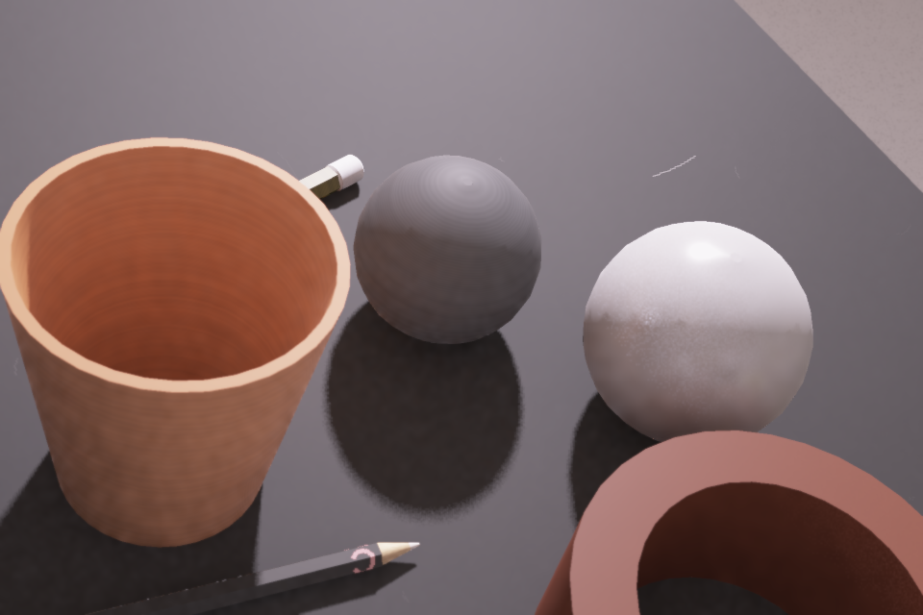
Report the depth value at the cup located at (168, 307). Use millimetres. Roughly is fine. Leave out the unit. 374
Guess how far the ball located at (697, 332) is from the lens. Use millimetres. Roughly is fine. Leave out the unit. 372
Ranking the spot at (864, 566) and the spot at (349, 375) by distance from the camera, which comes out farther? spot at (349, 375)
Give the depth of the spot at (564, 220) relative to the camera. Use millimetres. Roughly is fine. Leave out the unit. 476
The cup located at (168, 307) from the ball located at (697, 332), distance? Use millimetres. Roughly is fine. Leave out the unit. 144
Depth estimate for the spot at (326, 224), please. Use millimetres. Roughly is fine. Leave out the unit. 335
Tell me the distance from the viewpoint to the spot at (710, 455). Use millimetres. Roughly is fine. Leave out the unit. 356
